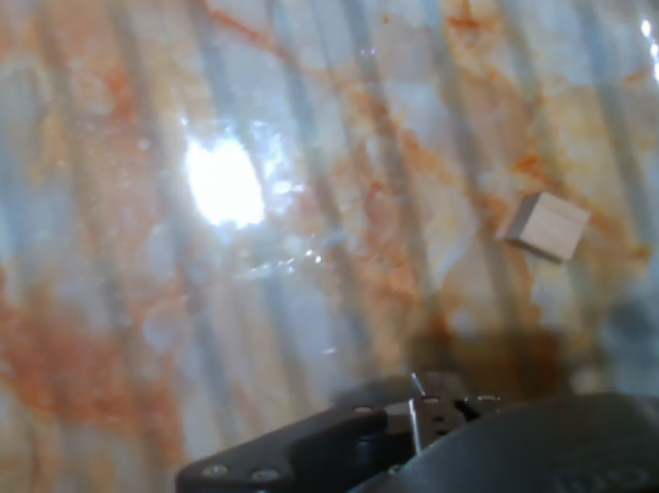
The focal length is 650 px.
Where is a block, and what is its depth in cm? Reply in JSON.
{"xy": [550, 222], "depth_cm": 36.3}
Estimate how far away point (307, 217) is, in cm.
39.1
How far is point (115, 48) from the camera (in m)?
0.390
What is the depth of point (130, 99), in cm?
39.0
